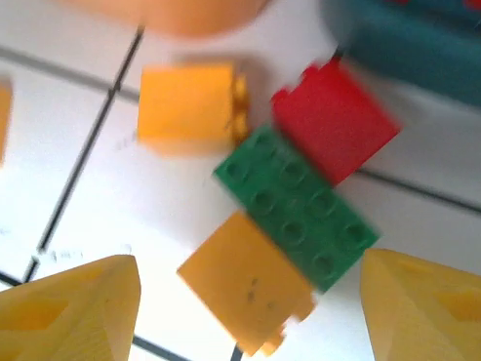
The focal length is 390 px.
Would shoving the teal container at pixel (431, 43) rightward bring it closer to the middle of the picture?
(A) no
(B) yes
Answer: (A)
With a dark bar growing down from the image's top, would the yellow brick at pixel (252, 288) stay uncovered longer than the green brick at pixel (289, 199)?
(A) yes
(B) no
Answer: (A)
